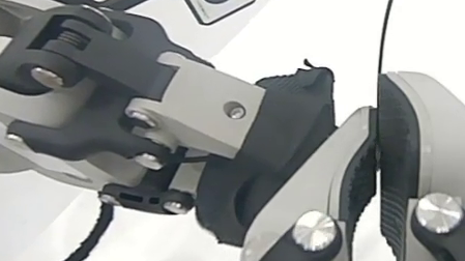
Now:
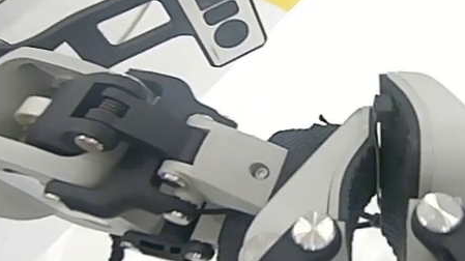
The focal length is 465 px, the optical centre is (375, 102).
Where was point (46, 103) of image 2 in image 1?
[7, 41]
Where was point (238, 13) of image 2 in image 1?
out of view
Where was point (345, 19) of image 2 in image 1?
out of view
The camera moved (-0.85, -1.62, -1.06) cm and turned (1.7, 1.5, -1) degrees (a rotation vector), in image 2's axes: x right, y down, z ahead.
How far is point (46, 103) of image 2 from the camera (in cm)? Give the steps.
In image 1: (7, 41)
Lens distortion: too large to triangulate
Estimated depth ≈ 14.5 cm
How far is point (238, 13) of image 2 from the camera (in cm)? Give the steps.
In image 1: out of view, so can't triangulate
Estimated depth ≈ 23.0 cm
